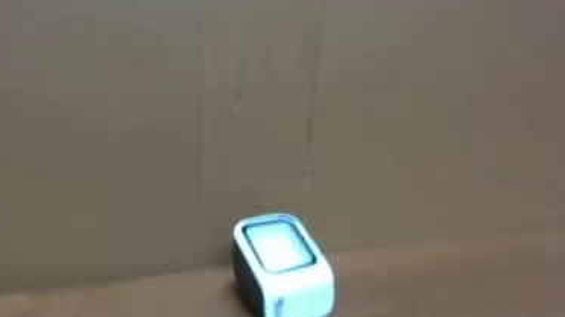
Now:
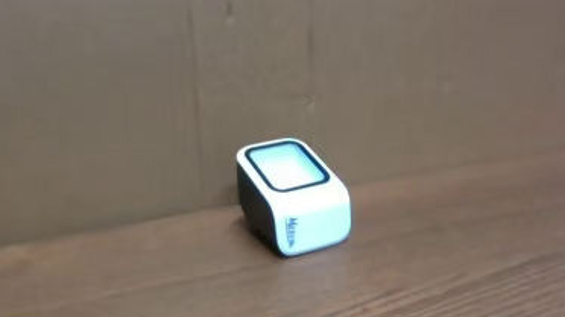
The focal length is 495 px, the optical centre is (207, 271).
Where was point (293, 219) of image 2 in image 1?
[281, 298]
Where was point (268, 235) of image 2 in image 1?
[257, 308]
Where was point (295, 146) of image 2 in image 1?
[288, 224]
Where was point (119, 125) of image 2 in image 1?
[126, 190]
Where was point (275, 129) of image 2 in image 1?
[271, 201]
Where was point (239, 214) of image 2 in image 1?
[231, 278]
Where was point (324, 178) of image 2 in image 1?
[312, 260]
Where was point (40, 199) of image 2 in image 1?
[47, 252]
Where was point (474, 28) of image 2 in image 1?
[460, 118]
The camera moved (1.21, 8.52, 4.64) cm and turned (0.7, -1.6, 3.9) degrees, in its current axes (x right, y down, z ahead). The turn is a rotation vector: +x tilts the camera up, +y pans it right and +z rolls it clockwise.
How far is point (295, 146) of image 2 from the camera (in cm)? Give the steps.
In image 1: (288, 224)
Lens distortion: small
Corrected for the turn = (288, 224) rotated by (-0.7, 1.6, -3.9) degrees = (299, 224)
Shift in y = 224 − 146 = 78 px
Pixels from centre = 224 − 271 = -47 px
Depth = (focal length × move down − pixels from centre × move ahead) / shift = (495 × 8.52 − (-47) × 4.64) / 78 = (4217.4 − (-218.08)) / 78 = 4435.48 / 78 = 56.9 cm
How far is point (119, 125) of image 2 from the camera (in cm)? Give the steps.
In image 1: (126, 190)
Lens distortion: small
Corrected for the turn = (126, 190) rotated by (-0.7, 1.6, -3.9) degrees = (135, 202)
Shift in y = 202 − 125 = 77 px
Pixels from centre = 202 − 271 = -69 px
Depth = (focal length × move down − pixels from centre × move ahead) / shift = (495 × 8.52 − (-69) × 4.64) / 77 = (4217.4 − (-320.16)) / 77 = 4537.56 / 77 = 58.9 cm
